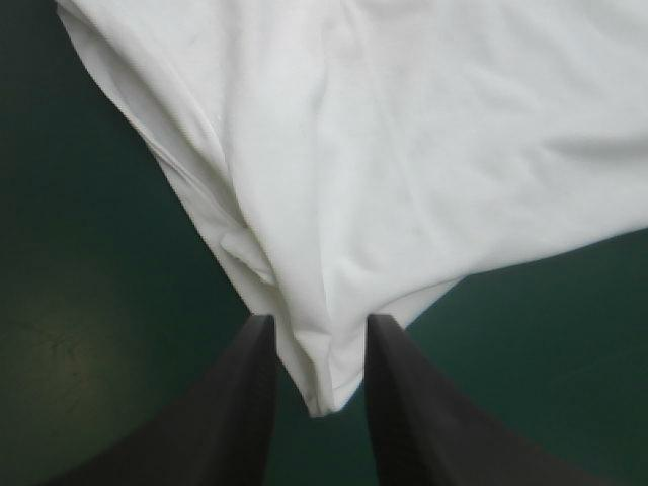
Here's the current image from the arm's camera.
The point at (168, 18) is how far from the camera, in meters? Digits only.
0.265
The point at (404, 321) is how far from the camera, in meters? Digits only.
0.289
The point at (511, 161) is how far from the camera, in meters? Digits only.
0.295
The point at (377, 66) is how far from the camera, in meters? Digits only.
0.285
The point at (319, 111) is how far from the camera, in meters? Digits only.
0.283
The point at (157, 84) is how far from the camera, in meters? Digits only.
0.249
